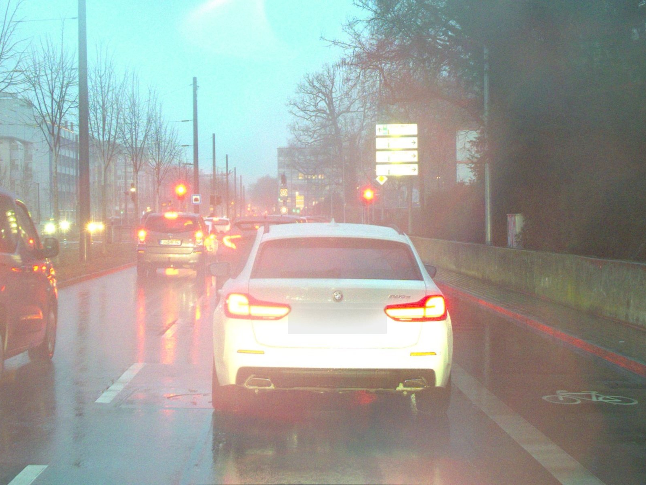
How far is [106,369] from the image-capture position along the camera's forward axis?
10513mm

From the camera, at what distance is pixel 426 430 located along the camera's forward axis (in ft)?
32.0

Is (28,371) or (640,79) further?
(640,79)

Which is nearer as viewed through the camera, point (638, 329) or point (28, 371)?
point (28, 371)

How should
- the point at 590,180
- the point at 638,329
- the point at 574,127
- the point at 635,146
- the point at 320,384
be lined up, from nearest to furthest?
the point at 320,384 < the point at 638,329 < the point at 635,146 < the point at 590,180 < the point at 574,127

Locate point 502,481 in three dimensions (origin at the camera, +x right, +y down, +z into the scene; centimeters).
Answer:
(124, 164, 960)

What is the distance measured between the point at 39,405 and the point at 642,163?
13.5m

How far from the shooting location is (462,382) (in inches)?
388

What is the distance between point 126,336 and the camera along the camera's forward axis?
410 inches

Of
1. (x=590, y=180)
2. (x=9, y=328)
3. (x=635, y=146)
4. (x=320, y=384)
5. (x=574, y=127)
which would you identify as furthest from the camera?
(x=574, y=127)

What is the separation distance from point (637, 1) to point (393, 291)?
18.2 metres

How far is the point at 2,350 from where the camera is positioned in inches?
412

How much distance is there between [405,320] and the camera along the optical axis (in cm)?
982

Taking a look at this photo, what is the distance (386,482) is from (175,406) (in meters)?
1.58

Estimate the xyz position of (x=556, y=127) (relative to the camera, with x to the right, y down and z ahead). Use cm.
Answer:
(494, -242, 2941)

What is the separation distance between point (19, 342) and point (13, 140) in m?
1.54

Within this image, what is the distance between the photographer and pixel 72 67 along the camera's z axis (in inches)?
1448

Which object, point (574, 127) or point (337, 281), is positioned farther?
point (574, 127)

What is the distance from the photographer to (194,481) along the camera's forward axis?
9639 mm

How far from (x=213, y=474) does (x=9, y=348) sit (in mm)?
2115

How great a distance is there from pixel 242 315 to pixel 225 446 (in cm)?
93

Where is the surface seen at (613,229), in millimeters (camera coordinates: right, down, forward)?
(5186, -229, 24780)

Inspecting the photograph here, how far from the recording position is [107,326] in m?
9.81
